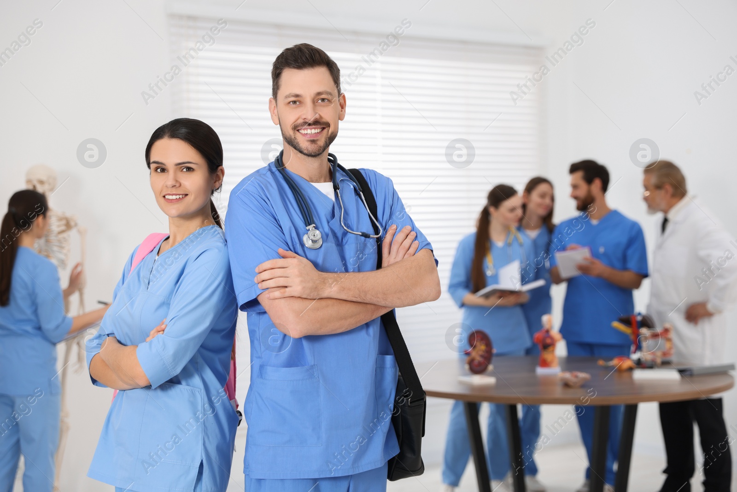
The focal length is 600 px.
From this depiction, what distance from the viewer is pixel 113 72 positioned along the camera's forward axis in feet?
10.9

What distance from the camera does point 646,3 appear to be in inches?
162

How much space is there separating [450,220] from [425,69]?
1060mm

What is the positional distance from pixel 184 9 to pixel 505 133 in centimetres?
234

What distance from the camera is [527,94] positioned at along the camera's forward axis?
4492 millimetres

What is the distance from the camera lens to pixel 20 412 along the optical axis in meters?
2.58

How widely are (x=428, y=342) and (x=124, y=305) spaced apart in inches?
110

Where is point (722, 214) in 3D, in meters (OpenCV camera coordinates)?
(2.13, -0.19, 3.59)

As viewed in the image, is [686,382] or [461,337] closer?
[686,382]

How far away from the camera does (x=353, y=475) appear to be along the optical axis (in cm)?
137

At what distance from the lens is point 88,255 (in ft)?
10.6

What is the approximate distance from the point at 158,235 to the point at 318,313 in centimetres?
52

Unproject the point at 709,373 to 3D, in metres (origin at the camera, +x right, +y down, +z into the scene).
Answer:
(1.42, 0.53, 2.47)

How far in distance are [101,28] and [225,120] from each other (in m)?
0.82

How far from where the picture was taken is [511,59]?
4434 mm

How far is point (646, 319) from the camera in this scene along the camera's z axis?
274 centimetres

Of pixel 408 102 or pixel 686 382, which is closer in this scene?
pixel 686 382

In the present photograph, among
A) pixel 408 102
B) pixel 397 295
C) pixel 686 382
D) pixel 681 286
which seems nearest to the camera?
pixel 397 295

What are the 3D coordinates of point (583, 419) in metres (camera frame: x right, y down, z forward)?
(1.15, 0.93, 3.19)

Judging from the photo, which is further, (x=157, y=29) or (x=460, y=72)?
(x=460, y=72)

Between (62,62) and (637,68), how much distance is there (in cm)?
365

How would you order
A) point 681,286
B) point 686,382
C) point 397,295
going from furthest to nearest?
point 681,286 → point 686,382 → point 397,295

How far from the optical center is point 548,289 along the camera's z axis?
353 cm
